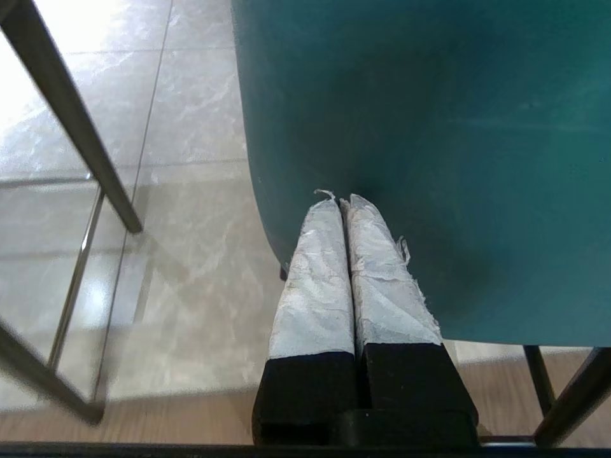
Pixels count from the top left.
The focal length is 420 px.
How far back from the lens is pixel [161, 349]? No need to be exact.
Somewhere near 0.80 m.
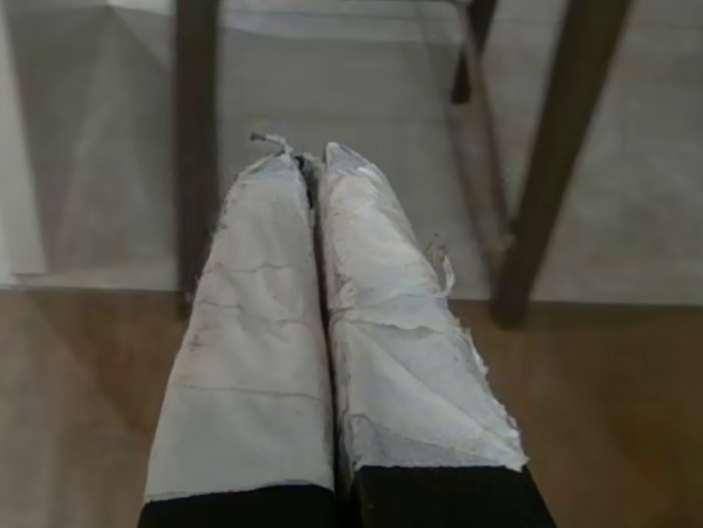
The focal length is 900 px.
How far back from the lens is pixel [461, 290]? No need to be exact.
Somewhere near 1.06 m.
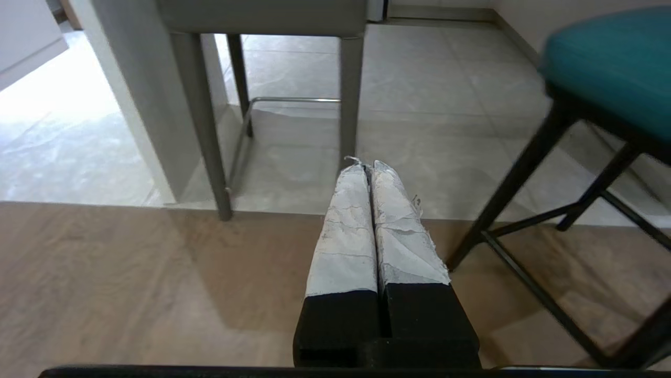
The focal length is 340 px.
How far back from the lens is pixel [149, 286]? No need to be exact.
Somewhere near 0.84 m.
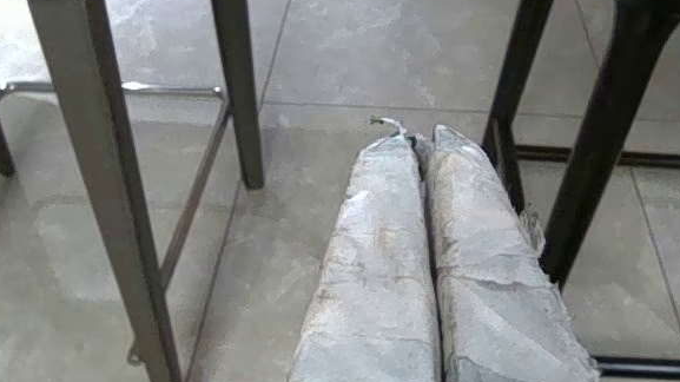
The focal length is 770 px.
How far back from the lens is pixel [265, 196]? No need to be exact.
Somewhere near 1.17 m.
